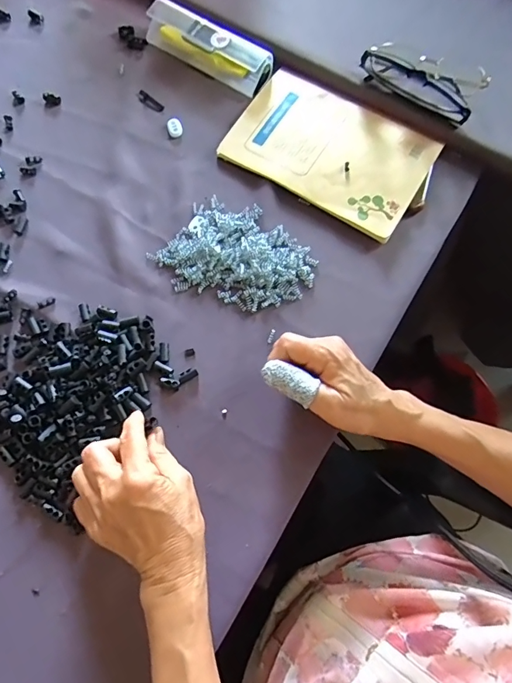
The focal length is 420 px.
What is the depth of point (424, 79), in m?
0.441
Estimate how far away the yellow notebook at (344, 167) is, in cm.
45.3
